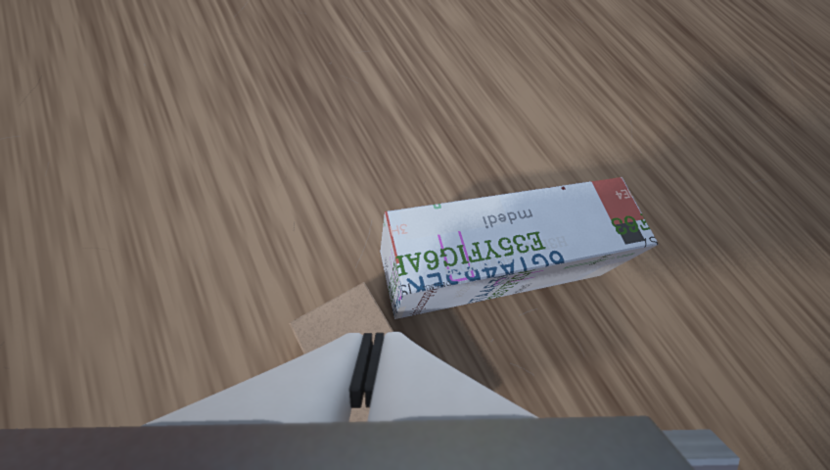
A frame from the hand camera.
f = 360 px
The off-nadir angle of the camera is 26°.
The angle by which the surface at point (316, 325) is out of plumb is 90°.
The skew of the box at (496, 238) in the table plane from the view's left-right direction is 13°.
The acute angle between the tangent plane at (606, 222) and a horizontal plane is 0°.
